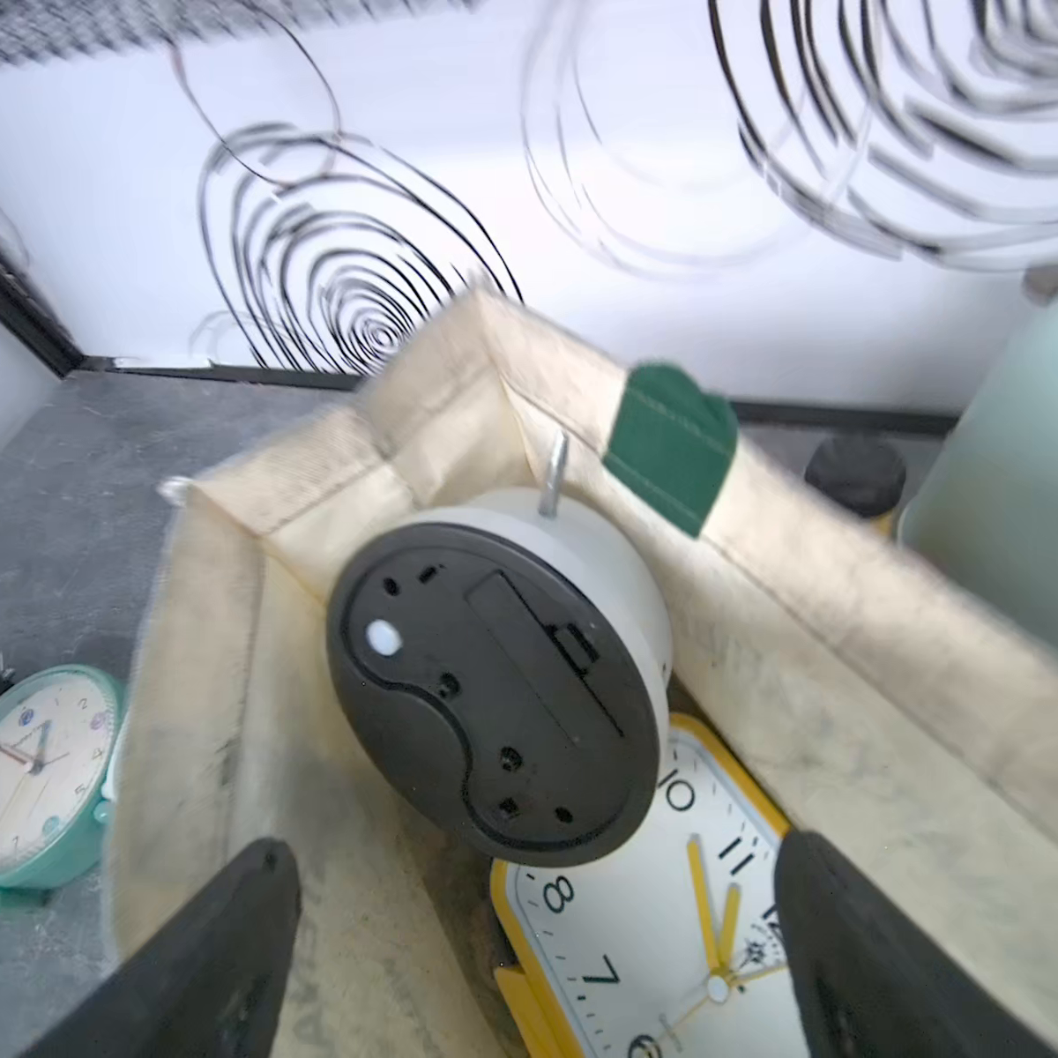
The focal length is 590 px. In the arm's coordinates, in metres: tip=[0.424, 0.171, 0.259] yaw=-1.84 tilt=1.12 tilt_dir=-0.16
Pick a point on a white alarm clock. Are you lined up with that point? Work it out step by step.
White alarm clock: pixel (495, 677)
Going straight down, the gripper lands at: (620, 936)
Error right in the picture ≈ -0.026 m
Error up in the picture ≈ 0.057 m
Picture right, in the arm's axes = (cos(yaw), sin(yaw)) = (cos(-1.84), sin(-1.84)) = (-0.266, -0.964)
Picture up, in the arm's axes = (-sin(yaw), cos(yaw)) = (0.964, -0.266)
Move = error right × picture right + error up × picture up = -0.026 × (-0.266, -0.964) + 0.057 × (0.964, -0.266) = (0.062, 0.010) m
Target = tip + move = (0.424, 0.171) + (0.062, 0.010) = (0.486, 0.181) m
Distance to move = √(0.062² + 0.010²) = 0.063 m
Lined up (within 0.02 m)? 0.063 ≥ 0.02, so no
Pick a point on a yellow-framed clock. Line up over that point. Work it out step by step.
Yellow-framed clock: pixel (666, 927)
Going straight down, the gripper lands at: (620, 936)
Error right in the picture ≈ 0.016 m
Error up in the picture ≈ 0.002 m
Picture right, in the arm's axes = (cos(yaw), sin(yaw)) = (cos(-1.84), sin(-1.84)) = (-0.266, -0.964)
Picture up, in the arm's axes = (-sin(yaw), cos(yaw)) = (0.964, -0.266)
Move = error right × picture right + error up × picture up = 0.016 × (-0.266, -0.964) + 0.002 × (0.964, -0.266) = (-0.002, -0.016) m
Target = tip + move = (0.424, 0.171) + (-0.002, -0.016) = (0.422, 0.155) m
Distance to move = √((-0.002)² + (-0.016)²) = 0.016 m
Lined up already (within 0.02 m)? 0.016 < 0.02, so yes
